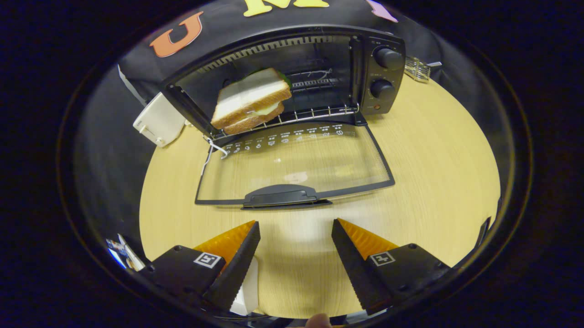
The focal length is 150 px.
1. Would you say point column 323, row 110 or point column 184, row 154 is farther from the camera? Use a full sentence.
Measured from the camera, the farther of point column 323, row 110 and point column 184, row 154 is point column 184, row 154.
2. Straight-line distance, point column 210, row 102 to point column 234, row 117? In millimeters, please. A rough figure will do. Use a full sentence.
In the real scene, point column 210, row 102 and point column 234, row 117 are separated by 94 mm, point to point.
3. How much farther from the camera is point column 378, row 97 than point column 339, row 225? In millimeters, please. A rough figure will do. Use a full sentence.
The distance from the camera to point column 378, row 97 minus the distance to point column 339, row 225 comes out to 36 mm.
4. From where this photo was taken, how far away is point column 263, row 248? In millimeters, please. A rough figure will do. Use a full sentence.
The distance from the camera to point column 263, row 248 is 153 mm.
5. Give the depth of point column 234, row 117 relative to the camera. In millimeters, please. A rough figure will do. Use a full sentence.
Along the camera's viewing axis, point column 234, row 117 is 166 mm out.
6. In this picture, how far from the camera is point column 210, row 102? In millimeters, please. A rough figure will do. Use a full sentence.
The estimated depth of point column 210, row 102 from the camera is 198 mm.
